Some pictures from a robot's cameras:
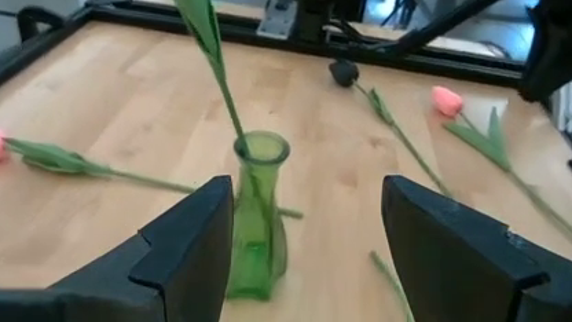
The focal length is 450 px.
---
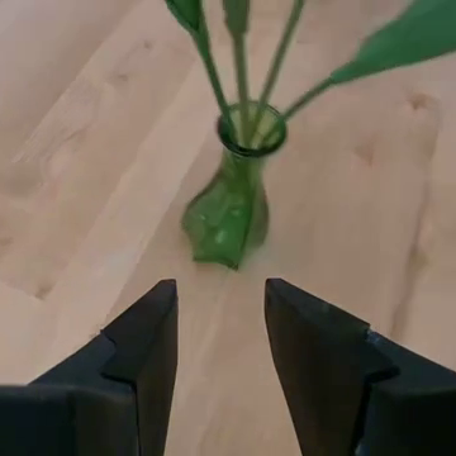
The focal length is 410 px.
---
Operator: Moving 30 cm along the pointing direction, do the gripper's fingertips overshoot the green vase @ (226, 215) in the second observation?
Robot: Yes.
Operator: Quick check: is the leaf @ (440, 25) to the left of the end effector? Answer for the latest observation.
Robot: No.
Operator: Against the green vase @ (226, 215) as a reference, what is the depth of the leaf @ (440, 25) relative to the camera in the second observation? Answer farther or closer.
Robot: closer
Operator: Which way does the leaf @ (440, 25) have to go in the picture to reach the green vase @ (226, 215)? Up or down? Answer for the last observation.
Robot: down
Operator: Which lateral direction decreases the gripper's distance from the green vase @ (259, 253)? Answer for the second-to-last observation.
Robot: left
